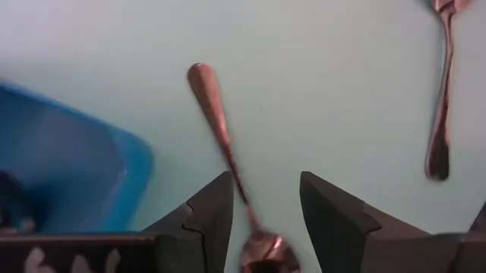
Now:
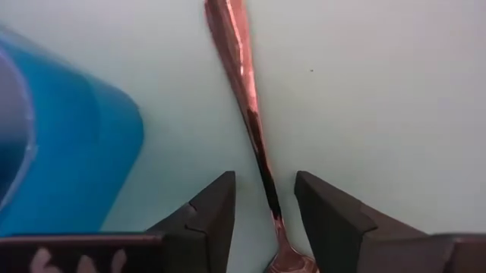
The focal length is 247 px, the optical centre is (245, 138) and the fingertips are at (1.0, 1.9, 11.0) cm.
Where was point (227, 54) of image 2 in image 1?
[207, 107]
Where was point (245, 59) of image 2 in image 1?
[218, 108]
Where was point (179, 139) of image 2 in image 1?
[178, 163]
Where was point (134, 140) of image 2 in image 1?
[145, 166]
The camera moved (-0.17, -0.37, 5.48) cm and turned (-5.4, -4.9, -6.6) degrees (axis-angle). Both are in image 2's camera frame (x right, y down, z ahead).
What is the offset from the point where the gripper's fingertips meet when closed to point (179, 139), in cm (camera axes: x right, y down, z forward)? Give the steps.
Same point in image 1: (178, 163)
Lens distortion: small
Corrected for the turn = (178, 163) rotated by (5.4, 4.9, 6.6) degrees = (199, 133)
Parallax in x = 199 - 179 = 20 px
Pixels from centre = 199 - 245 = -46 px
Depth = (focal length × move right - pixels from centre × move ahead) / parallax = (247 × (-0.17) - (-46) × 5.48) / 20 = (-41.99 - (-252.08)) / 20 = 210.09 / 20 = 10.5 cm
Right of the camera = (x - centre x) × depth / focal length = (179 - 245) × 10.5 / 247 = -2.8 cm
Down from the camera = (y - centre y) × depth / focal length = (139 - 138) × 10.5 / 247 = 0.0 cm
From the fingertips = (right, down, depth) - fingertips = (-2.8, 0.0, 10.5) - (1.0, 1.9, 11.0) = (-3.8, -1.9, -0.5) cm
Is that point where the fingertips would close? no
